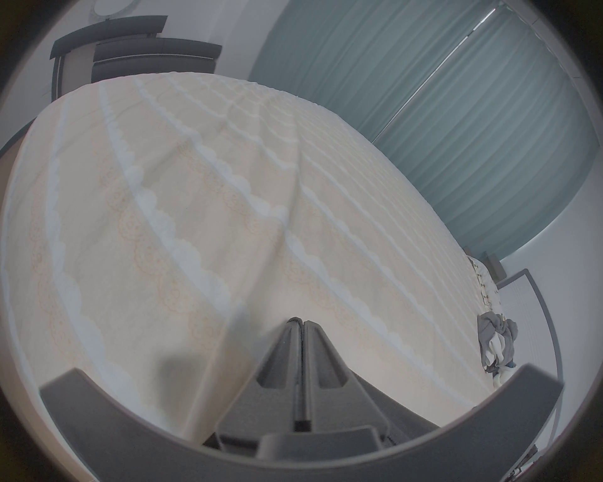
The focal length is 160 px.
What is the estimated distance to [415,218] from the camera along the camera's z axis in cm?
42.5

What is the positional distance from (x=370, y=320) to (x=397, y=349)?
0.050 meters

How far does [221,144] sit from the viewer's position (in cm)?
16.2

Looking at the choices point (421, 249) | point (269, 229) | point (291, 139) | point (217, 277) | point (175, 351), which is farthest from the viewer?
point (421, 249)

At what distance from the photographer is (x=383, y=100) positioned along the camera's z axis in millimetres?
968

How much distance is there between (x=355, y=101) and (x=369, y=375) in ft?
5.498

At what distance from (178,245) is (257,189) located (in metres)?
0.089

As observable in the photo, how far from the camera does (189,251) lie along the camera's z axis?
3.67 inches

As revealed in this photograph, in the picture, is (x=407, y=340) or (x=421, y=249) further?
(x=421, y=249)

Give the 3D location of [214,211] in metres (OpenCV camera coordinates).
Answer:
(-0.067, -0.023, 0.117)

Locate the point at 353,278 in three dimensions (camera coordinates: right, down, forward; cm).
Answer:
(5.2, 3.7, 15.5)

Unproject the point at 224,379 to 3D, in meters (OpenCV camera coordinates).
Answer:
(-0.040, 0.073, 0.065)

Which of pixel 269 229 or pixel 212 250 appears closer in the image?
pixel 212 250

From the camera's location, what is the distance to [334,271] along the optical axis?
0.479 ft

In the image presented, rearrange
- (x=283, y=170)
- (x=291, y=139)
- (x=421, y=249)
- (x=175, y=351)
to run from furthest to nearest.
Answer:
(x=421, y=249), (x=291, y=139), (x=283, y=170), (x=175, y=351)

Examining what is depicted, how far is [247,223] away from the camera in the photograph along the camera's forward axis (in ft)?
0.415

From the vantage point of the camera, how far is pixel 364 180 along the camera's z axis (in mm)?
334

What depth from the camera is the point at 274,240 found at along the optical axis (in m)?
0.128

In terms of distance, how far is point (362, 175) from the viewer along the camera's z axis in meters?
0.351

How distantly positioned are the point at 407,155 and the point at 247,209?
1510mm

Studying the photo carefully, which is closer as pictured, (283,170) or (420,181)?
(283,170)

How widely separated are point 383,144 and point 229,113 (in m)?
1.387

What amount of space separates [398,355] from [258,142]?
302 mm
